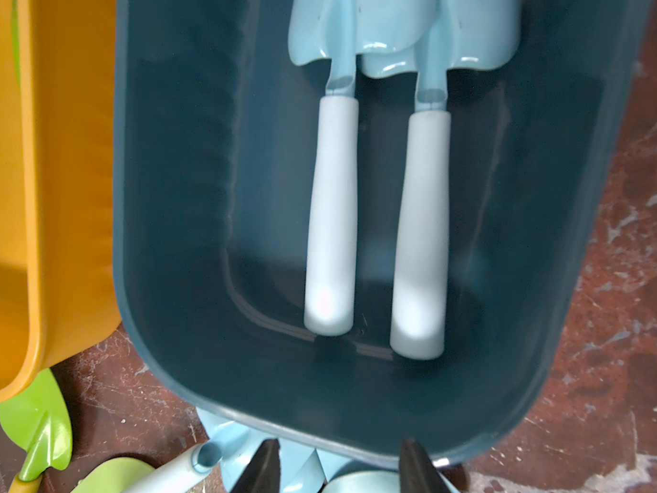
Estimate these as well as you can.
**Question:** Is the shovel near (34, 419) right or left of the gripper's fingertips from this viewpoint?
A: left
B: right
**Answer:** A

**Question:** Locate the pale handle near (422, 244) first; is the shovel near (34, 419) on its left or right side in the image?
A: right
B: left
**Answer:** B

**Question:** does moving the pale handle near (422, 244) to the shovel near (34, 419) mean bringing it closer to the camera or farther from the camera?
A: farther
B: closer
**Answer:** A

**Question:** Ignoring left and right, is the pale handle near (422, 244) up or down from the shovel near (34, 419) in the picture?
A: up
B: down
**Answer:** A

